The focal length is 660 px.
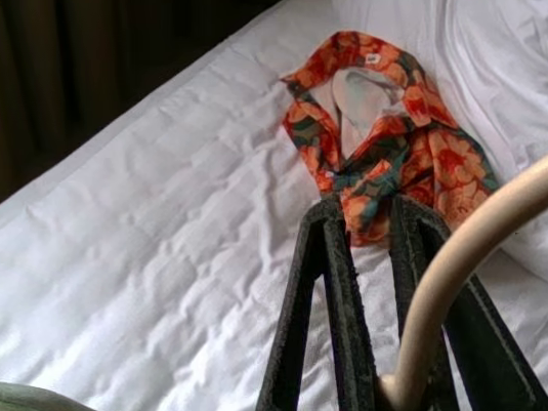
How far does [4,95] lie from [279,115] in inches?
32.13

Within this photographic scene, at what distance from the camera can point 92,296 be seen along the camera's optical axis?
0.82 meters

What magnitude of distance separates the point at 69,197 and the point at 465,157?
0.55 m

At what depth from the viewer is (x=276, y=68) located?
3.753 ft

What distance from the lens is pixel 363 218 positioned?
0.90 meters

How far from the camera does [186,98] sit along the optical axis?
42.27 inches

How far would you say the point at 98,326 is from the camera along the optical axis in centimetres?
79.3

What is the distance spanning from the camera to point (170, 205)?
927 millimetres

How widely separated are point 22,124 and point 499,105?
47.53 inches

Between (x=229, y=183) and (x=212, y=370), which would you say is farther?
(x=229, y=183)

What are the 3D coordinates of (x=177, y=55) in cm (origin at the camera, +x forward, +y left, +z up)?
(200.8, 27.9, 43.8)

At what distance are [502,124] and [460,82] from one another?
4.15 inches

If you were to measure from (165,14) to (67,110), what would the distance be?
0.38 m

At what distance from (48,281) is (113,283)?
76 millimetres

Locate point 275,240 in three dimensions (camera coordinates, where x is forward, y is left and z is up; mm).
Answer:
(907, -3, -49)

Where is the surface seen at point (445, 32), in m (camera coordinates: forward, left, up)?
(1.018, -0.265, 0.265)

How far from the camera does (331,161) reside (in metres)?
0.98

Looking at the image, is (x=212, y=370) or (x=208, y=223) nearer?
(x=212, y=370)

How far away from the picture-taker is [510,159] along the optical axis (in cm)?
89.4

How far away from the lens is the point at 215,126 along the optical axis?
1036mm
